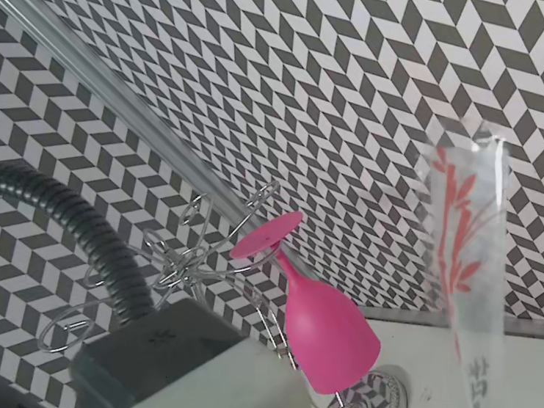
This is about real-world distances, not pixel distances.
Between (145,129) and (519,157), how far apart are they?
574 millimetres

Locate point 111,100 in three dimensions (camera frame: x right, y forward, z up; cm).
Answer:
(-20.1, 80.4, 13.4)

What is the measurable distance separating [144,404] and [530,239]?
1.441ft

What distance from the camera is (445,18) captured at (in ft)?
1.138

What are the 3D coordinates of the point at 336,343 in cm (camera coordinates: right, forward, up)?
(6.9, 50.9, -13.3)

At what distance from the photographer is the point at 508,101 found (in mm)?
358

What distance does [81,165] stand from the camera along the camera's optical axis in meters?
0.812

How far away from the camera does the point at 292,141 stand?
2.059 feet

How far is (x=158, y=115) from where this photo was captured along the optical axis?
819 mm

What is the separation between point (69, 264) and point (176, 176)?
0.578ft

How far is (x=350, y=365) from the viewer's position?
514 mm

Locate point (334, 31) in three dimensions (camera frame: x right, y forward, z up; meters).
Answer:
(0.058, 0.442, 0.142)

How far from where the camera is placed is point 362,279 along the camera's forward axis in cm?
78.6

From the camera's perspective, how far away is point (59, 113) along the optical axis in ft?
2.637

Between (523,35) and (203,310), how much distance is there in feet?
0.944

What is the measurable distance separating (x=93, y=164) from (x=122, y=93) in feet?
0.329

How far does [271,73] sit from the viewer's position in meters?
0.553
